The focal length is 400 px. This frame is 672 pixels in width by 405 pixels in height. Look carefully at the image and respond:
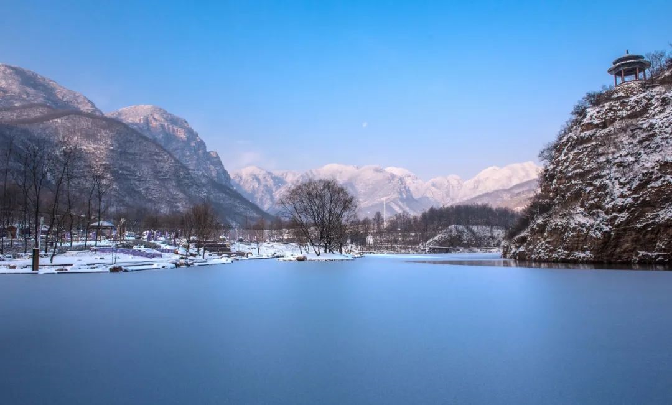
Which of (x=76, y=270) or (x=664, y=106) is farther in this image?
(x=664, y=106)

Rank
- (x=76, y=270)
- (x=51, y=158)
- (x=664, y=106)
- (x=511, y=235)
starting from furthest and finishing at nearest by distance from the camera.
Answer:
1. (x=511, y=235)
2. (x=51, y=158)
3. (x=664, y=106)
4. (x=76, y=270)

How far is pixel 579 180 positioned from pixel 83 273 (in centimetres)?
4330

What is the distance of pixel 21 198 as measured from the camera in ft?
241

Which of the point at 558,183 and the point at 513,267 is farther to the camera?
the point at 558,183

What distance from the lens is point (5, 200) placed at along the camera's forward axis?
165ft

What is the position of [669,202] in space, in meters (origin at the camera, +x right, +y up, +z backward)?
(25.08, 0.00, -30.41)

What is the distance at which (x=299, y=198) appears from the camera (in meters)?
57.0

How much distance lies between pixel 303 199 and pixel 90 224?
1443 inches

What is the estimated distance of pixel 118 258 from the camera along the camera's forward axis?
39.2m

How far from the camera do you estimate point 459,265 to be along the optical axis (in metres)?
36.6

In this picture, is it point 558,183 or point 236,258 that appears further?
point 236,258

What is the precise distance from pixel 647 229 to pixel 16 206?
258 feet

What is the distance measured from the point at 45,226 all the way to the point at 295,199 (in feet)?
126

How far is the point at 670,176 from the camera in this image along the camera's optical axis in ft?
101

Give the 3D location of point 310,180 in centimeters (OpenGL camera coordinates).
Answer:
(-364, 315, -5847)

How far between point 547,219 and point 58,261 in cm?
4548

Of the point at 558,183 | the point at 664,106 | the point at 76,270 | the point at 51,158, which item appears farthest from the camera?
the point at 51,158

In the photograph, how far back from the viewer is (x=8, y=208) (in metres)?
50.6

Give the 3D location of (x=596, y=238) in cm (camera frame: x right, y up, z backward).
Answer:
(2228, -309, -3462)

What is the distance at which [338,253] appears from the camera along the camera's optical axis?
57781 millimetres

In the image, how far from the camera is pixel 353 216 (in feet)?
203

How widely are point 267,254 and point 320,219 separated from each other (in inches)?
624
